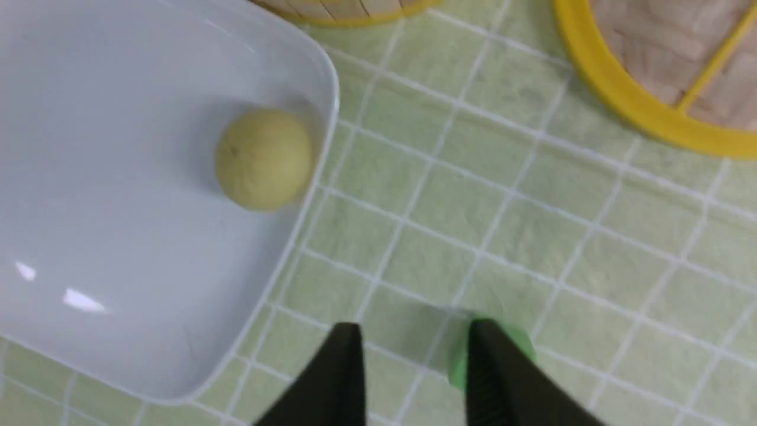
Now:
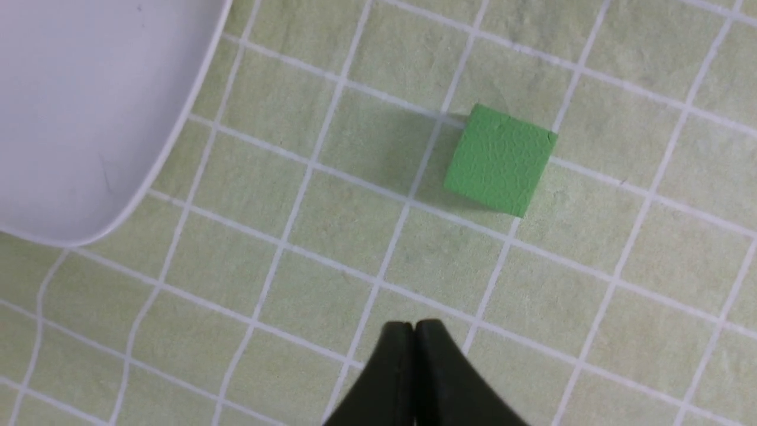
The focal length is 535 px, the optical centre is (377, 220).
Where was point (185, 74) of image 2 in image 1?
[252, 271]
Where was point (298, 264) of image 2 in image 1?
hidden
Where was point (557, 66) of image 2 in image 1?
[543, 281]
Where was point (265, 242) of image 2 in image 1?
hidden
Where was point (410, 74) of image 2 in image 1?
[428, 278]
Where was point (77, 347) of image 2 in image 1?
out of view
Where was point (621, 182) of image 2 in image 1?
[586, 367]
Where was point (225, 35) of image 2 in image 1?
[283, 240]
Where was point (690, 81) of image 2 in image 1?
[643, 299]
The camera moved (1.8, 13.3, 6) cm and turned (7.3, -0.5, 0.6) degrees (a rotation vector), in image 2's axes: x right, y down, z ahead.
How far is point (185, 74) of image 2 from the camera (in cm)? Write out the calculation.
Same point in image 1: (252, 271)
Lens distortion: small
With the camera's turn undone = (252, 271) rotated by (-7.3, 0.5, -0.6) degrees = (255, 342)
Shift in y = 342 - 74 = 268 px
Pixels from centre = 342 - 220 = 122 px
Depth = (focal length * move down - pixels from centre * move ahead) / shift = (535 * 13.3 - 122 * 6) / 268 = (7115.5 - 732) / 268 = 6383.5 / 268 = 23.8 cm
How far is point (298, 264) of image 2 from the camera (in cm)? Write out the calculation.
Same point in image 1: hidden, so can't triangulate
Depth: about 24.3 cm
